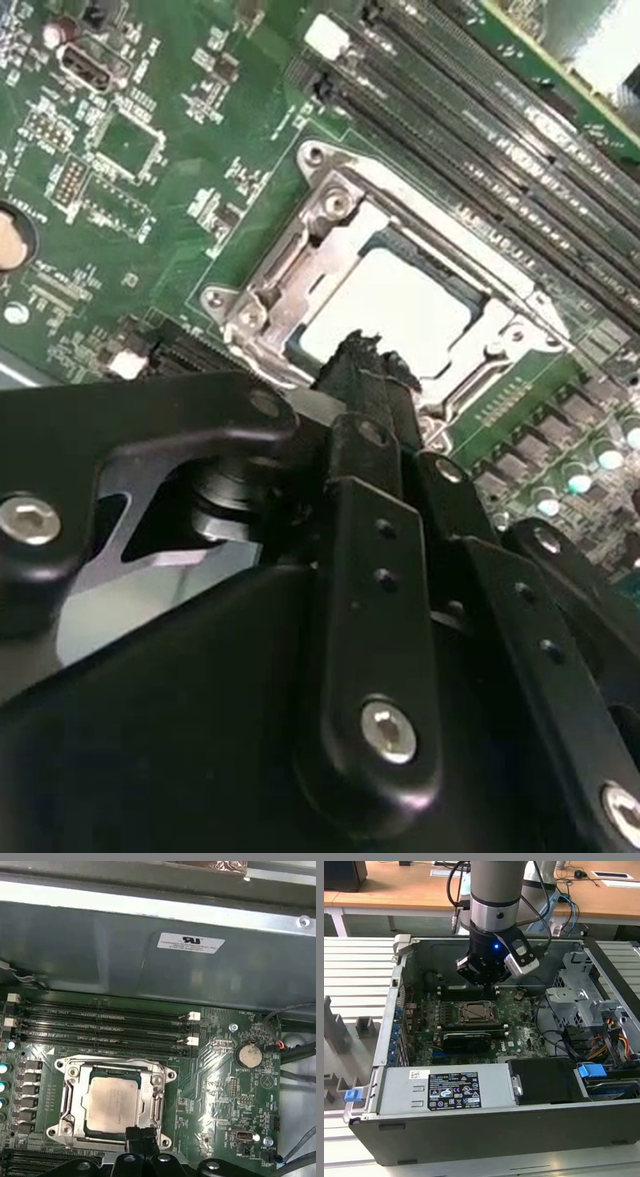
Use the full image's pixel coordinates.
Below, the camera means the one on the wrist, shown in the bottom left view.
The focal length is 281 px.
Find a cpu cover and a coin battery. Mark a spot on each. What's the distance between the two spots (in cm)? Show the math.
Cpu cover: at (72, 1100), depth ≈ 22.7 cm
Coin battery: at (248, 1054), depth ≈ 23.7 cm
Offset in the image plane ≈ 15.2 cm
Depth offset = 23.7 − 22.7 = 1.0 cm
Distance = √(offset in the image plane² + depth offset²) = √(15.2² + 1.0²) = 15.2 cm
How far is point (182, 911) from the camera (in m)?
0.10
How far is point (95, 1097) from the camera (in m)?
0.23
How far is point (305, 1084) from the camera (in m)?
0.26
